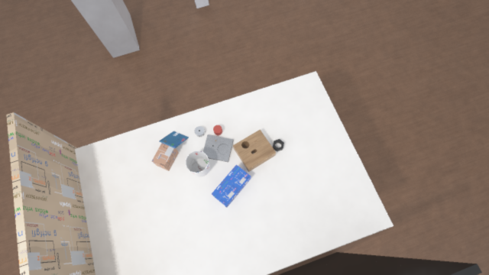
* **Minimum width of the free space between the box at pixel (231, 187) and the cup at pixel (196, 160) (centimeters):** 6.3 cm
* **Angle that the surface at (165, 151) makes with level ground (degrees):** 0 deg
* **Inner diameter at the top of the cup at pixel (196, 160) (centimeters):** 7.4 cm
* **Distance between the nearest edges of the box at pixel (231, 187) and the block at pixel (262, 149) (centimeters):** 1.4 cm
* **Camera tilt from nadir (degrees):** 20 deg
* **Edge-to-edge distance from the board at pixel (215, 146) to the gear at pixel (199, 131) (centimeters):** 1.2 cm
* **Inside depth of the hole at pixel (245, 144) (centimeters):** 3.5 cm
